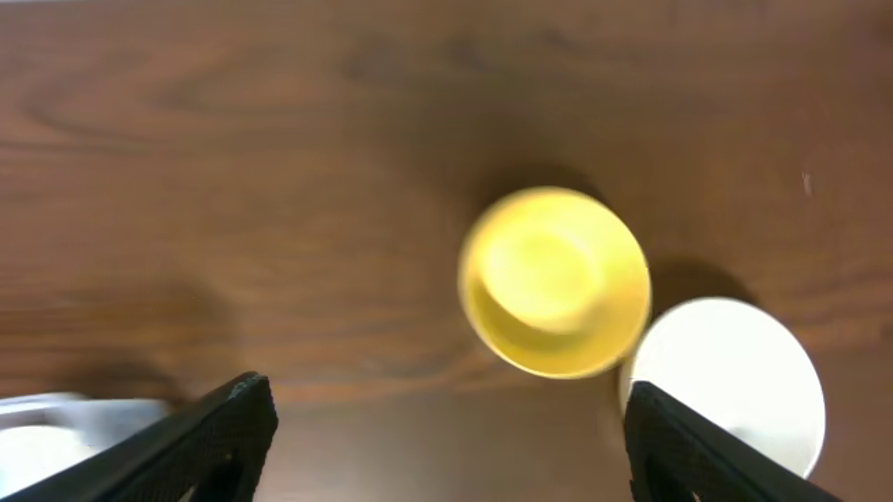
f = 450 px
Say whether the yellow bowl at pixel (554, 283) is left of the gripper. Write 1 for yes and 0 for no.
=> 0
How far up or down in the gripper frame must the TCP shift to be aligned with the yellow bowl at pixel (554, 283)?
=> It's 89 millimetres down.
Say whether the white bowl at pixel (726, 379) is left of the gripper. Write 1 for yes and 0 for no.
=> 0
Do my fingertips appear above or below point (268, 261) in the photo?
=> In the photo, the fingertips are below point (268, 261).
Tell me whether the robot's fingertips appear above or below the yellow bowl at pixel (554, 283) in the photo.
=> In the photo, the robot's fingertips are below the yellow bowl at pixel (554, 283).
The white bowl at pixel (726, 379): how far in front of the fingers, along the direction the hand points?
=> I'd say 179 millimetres.
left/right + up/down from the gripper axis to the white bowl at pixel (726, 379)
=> Go 199 millimetres right and 144 millimetres down.
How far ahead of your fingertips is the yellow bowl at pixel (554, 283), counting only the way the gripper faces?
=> That'd be 218 millimetres.
